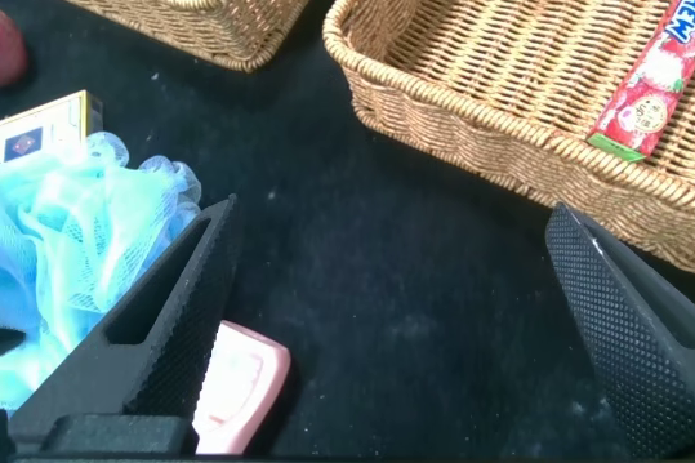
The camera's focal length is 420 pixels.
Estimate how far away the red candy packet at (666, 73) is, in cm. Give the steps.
Actual span: about 2.6 cm
Edge pixels: (639, 58), (685, 84)
Apparent span = sqrt((685 - 639)^2 + (84 - 58)^2) = 53 px
Depth = focal length * actual span / apparent span = 420 * 2.6 / 53 = 20.6 cm
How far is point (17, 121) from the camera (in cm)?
33.1
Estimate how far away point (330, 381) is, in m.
0.23
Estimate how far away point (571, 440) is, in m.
0.20
